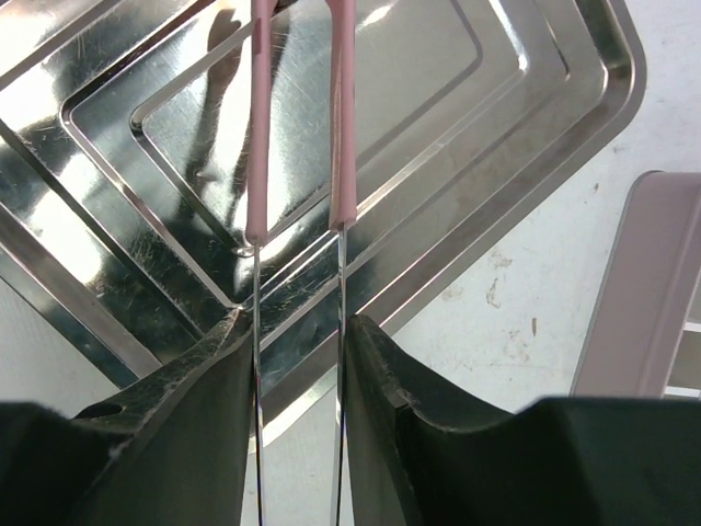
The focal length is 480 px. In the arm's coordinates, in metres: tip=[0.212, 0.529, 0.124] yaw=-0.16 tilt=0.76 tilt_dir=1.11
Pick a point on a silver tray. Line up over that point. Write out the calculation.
Silver tray: at (48, 112)
Spot straight below the gripper: (246, 266)
Error right in the picture ≈ -0.089 m
Error up in the picture ≈ 0.075 m
Picture right, in the arm's axes = (cos(yaw), sin(yaw)) = (cos(-0.16), sin(-0.16)) = (0.987, -0.159)
Picture up, in the arm's axes = (-sin(yaw), cos(yaw)) = (0.159, 0.987)
Move = error right · picture right + error up · picture up = -0.089 · (0.987, -0.159) + 0.075 · (0.159, 0.987) = (-0.076, 0.088) m
New position = tip + move = (0.212, 0.529) + (-0.076, 0.088) = (0.136, 0.617) m
Distance to move = √((-0.076)² + 0.088²) = 0.116 m
Already lined up (within 0.02 m)? 0.116 ≥ 0.02, so no
